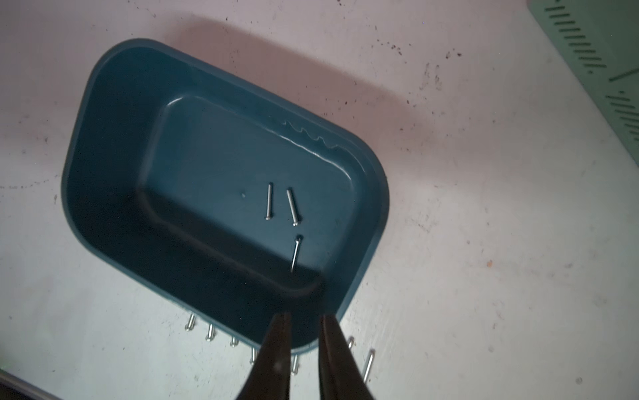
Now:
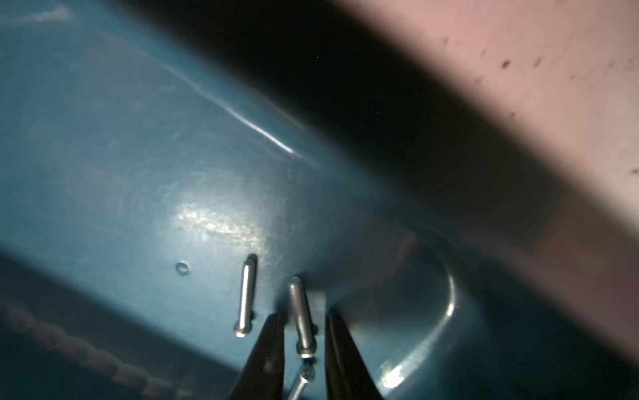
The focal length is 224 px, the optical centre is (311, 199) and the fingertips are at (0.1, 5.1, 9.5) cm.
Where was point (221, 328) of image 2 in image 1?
[259, 224]
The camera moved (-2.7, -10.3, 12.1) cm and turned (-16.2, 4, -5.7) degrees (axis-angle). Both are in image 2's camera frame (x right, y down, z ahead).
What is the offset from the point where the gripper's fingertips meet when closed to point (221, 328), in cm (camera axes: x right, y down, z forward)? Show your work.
Same point in image 1: (259, 224)
Lens distortion: small
With the camera's turn undone = (259, 224) rotated by (16.2, -4, 5.7) degrees = (242, 154)
Parallax in y = 154 − 328 = -174 px
Pixels from centre = 154 − 199 = -45 px
Depth = (focal length × move down − pixels from centre × move ahead) ÷ parallax = (224 × (-10.3) − (-45) × 12.1) ÷ (-174) = (-2307.2 − (-544.5)) ÷ (-174) = -1762.7 ÷ (-174) = 10.1 cm
Right of the camera ≈ -4.1 cm
Down from the camera ≈ 5.3 cm
From the fingertips = (right, down, depth) − fingertips = (-4.1, 5.3, 10.1) − (0.1, 5.1, 9.5) = (-4.2, 0.2, 0.6) cm
If I closed now, would that point be between the fingertips? maybe
